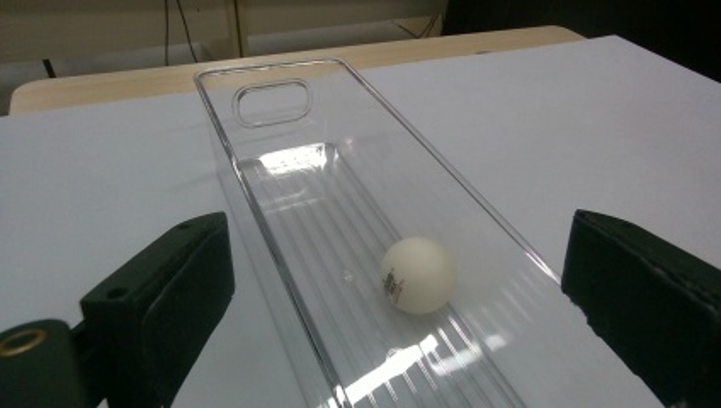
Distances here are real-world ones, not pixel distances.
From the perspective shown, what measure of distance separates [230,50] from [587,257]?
150.1cm

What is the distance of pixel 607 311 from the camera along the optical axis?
68 millimetres

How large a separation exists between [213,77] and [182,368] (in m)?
0.197

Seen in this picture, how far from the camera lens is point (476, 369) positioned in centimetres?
18.7

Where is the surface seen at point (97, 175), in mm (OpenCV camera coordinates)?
(-179, -19, 251)

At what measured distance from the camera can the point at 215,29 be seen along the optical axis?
1.298m

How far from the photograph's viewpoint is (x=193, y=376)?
0.561 feet

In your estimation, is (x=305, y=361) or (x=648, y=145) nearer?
(x=305, y=361)

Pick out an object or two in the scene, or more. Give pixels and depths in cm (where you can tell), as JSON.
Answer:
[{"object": "white ball", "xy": [417, 274], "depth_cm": 18.1}, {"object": "clear plastic tray", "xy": [281, 102]}]

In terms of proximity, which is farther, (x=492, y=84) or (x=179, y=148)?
(x=492, y=84)

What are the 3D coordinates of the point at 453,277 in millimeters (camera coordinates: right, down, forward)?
(48, 38, 189)

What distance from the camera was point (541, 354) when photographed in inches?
7.75

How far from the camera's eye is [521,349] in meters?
0.197

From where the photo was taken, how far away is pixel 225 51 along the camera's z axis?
135.4 cm

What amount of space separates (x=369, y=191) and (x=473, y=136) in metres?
0.129

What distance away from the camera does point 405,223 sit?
9.86 inches

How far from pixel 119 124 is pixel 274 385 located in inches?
9.50

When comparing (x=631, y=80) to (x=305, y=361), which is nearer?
(x=305, y=361)
